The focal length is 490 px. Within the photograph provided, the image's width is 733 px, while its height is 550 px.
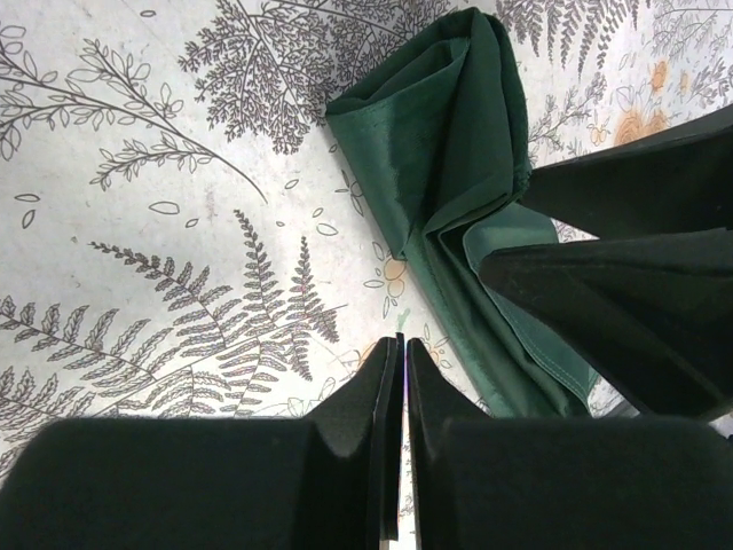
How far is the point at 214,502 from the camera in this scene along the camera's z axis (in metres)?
0.032

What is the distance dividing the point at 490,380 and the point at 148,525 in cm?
24.8

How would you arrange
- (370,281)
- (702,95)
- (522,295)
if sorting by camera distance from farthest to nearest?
(702,95)
(370,281)
(522,295)

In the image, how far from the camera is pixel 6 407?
0.474 feet

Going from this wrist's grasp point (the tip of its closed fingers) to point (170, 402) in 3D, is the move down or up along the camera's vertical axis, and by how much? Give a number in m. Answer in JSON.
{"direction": "down", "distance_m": 0.023}

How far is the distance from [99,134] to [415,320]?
14.9cm

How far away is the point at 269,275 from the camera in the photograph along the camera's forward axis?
183 mm

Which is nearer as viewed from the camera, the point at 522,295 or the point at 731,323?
the point at 731,323

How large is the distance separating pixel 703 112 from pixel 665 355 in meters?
0.358

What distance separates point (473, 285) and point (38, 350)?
15.4 centimetres

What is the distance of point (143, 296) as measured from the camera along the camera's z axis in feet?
0.522

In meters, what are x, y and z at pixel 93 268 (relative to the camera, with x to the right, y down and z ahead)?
(-0.079, -0.002, 0.149)

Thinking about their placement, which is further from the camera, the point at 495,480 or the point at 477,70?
the point at 477,70

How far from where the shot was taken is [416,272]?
0.715ft

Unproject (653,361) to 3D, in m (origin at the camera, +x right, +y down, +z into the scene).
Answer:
(0.087, 0.026, 0.141)

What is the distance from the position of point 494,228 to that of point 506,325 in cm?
5.2

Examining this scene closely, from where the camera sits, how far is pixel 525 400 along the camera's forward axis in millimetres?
274

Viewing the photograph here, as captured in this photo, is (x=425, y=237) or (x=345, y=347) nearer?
(x=425, y=237)

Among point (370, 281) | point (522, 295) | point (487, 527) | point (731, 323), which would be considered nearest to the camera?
point (487, 527)

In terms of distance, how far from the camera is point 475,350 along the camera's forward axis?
9.48 inches

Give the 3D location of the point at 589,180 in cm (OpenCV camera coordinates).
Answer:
(8.1, -3.5, 17.4)

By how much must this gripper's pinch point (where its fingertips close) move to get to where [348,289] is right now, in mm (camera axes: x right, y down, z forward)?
(-18, -14, 59)

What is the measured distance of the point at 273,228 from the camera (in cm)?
17.9

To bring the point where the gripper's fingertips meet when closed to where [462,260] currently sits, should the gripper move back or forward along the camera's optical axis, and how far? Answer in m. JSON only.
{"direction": "forward", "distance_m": 0.050}

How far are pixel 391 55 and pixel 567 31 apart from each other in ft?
0.405

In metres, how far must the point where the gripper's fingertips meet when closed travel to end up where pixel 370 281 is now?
0.068

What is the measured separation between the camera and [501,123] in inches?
6.58
